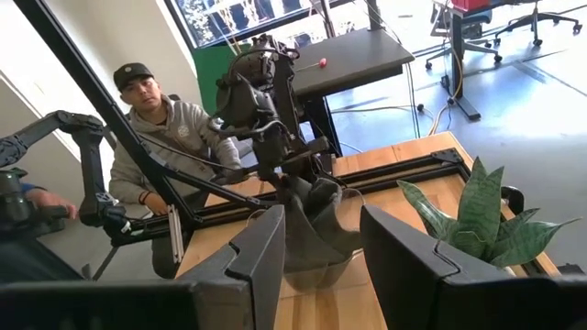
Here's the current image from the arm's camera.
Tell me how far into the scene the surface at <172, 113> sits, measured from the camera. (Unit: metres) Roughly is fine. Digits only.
1.6
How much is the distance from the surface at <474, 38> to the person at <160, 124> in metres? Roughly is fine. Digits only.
3.4
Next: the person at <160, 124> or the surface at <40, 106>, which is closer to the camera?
person at <160, 124>
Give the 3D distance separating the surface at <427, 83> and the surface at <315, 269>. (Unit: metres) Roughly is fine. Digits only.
3.0
